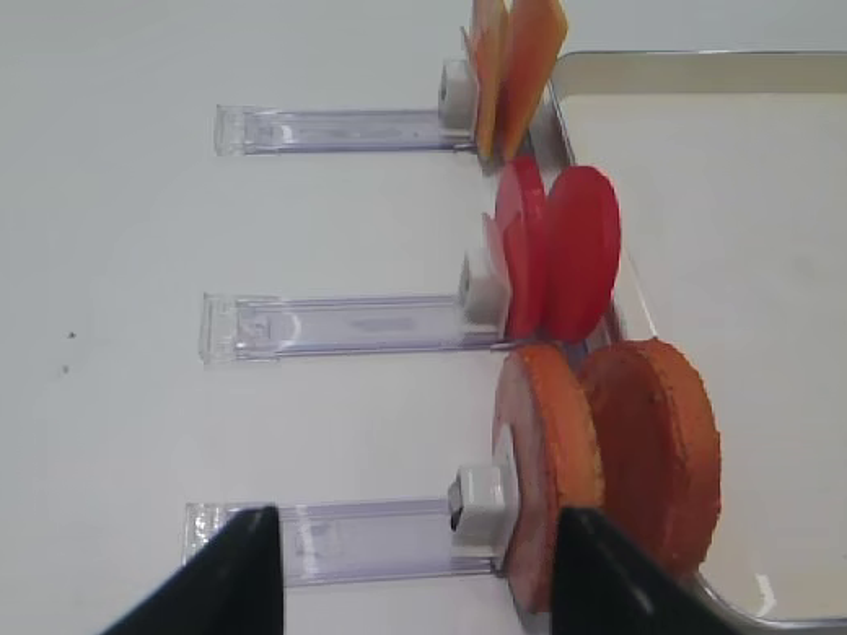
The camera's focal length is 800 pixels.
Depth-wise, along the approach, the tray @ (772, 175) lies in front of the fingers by 0.378 m.
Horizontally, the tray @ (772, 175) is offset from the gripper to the right.
